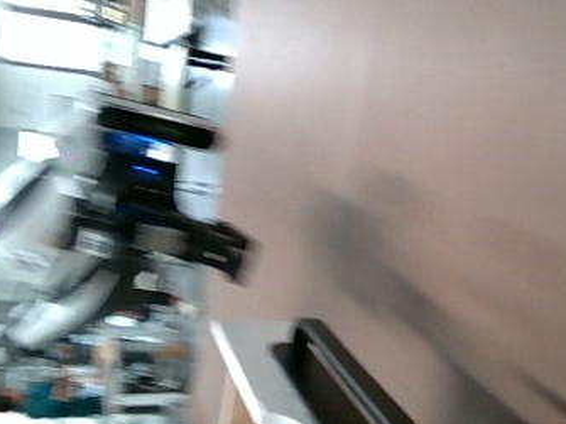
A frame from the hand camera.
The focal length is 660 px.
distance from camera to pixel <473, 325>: 48.4 cm
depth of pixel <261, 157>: 114.3 cm
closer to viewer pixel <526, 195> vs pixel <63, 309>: pixel <526, 195>
